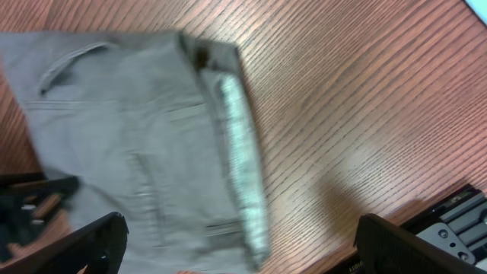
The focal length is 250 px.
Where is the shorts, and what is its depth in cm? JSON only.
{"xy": [138, 137], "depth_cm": 30.1}
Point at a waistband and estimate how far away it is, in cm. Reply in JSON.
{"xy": [240, 160], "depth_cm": 29.6}
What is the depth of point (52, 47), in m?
0.29
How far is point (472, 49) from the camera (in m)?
0.25
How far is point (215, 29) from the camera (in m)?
0.27
